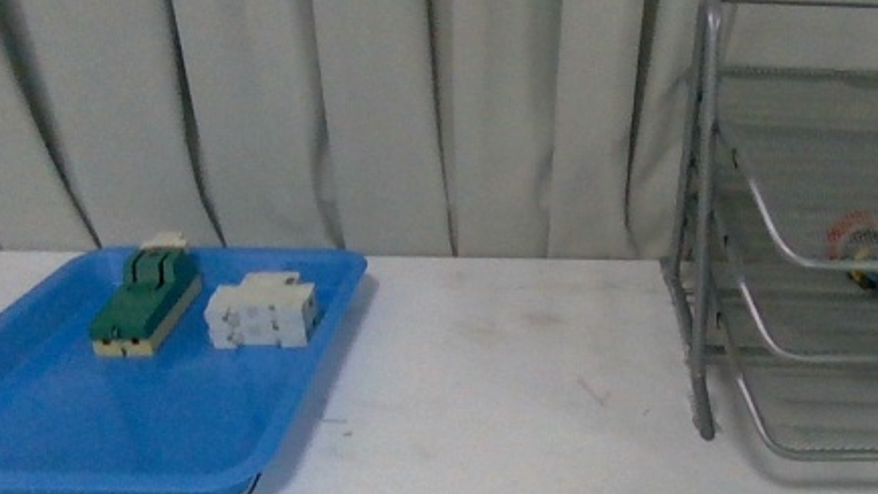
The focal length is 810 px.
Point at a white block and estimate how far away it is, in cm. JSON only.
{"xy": [263, 309], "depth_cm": 59.8}
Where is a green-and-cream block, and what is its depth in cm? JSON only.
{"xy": [142, 299], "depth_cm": 62.9}
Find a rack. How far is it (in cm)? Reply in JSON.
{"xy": [717, 257], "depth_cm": 55.0}
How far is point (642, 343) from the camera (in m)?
0.640
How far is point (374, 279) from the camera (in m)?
0.725
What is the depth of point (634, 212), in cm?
72.5
